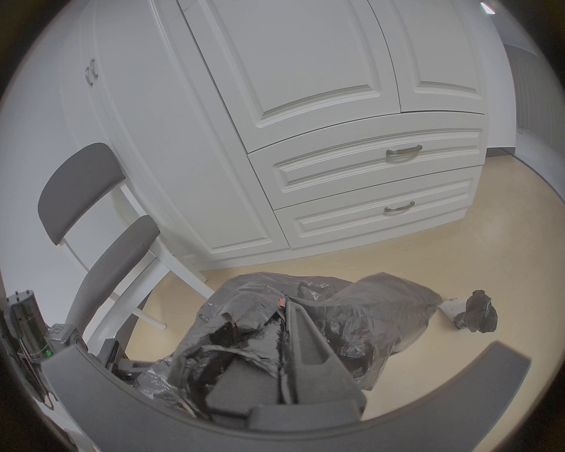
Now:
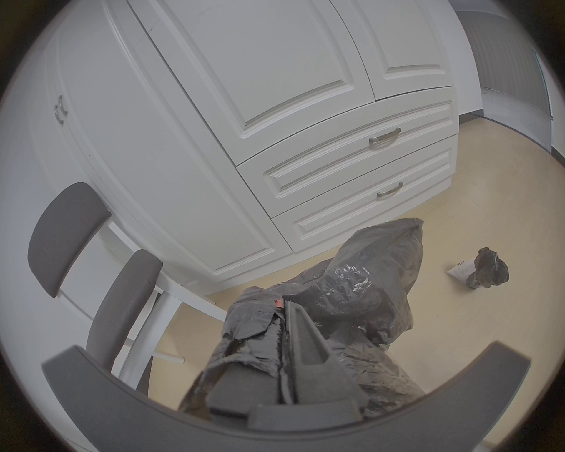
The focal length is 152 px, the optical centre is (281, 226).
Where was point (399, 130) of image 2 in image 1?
[420, 147]
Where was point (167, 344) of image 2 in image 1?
[154, 308]
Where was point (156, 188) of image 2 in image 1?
[170, 160]
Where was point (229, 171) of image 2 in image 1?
[241, 157]
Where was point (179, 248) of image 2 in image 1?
[182, 220]
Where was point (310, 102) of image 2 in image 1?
[332, 102]
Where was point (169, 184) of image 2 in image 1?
[182, 159]
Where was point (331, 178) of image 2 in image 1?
[340, 183]
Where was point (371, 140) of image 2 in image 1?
[388, 152]
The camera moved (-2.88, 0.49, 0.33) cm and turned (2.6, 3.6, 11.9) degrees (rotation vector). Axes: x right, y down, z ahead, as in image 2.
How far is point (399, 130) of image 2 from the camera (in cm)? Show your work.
In image 1: (420, 147)
Lens distortion: too large to triangulate
Depth ≈ 31.3 cm
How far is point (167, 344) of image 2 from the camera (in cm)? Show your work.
In image 1: (154, 308)
Lens distortion: too large to triangulate
Depth ≈ 60.7 cm
